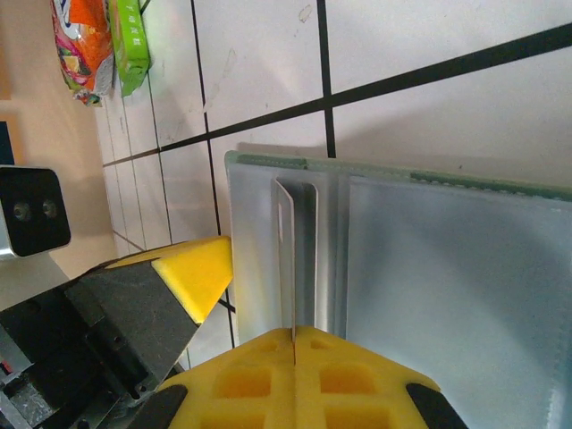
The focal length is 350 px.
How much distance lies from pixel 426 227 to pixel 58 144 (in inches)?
25.02

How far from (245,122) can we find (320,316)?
91mm

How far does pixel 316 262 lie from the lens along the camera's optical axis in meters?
0.122

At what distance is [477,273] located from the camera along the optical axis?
79mm

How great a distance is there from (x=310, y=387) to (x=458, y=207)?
51 mm

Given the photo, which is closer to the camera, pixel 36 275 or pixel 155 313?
pixel 155 313

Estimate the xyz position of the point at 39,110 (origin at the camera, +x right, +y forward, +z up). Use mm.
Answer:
(-385, 547, 169)

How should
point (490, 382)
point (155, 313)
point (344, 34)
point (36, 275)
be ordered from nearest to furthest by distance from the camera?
1. point (490, 382)
2. point (344, 34)
3. point (155, 313)
4. point (36, 275)

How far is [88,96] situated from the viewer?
362mm

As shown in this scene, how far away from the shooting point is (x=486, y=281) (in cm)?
7.7

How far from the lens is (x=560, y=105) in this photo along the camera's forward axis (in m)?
0.064

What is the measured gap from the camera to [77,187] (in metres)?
0.585

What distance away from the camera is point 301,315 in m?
0.130

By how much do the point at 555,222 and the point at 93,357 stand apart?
0.177m

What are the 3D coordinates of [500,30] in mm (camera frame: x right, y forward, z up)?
(43, 70, 38)

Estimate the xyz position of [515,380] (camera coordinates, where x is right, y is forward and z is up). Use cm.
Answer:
(5.0, 7.7, -3.6)

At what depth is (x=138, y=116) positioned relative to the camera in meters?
0.307

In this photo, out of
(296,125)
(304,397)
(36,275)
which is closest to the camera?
(304,397)

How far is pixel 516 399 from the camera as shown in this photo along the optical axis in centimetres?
7.7

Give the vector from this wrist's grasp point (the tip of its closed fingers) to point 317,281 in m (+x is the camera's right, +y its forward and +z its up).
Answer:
(0.009, 0.030, 0.013)

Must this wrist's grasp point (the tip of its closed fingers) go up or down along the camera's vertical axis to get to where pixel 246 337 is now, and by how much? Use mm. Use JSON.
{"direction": "down", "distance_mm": 25}

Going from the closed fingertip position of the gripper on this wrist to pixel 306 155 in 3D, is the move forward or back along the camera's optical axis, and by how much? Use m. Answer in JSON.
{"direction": "forward", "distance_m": 0.035}

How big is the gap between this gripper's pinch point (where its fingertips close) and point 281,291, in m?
0.050

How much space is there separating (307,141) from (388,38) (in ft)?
0.144

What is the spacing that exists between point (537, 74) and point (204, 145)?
0.545 ft
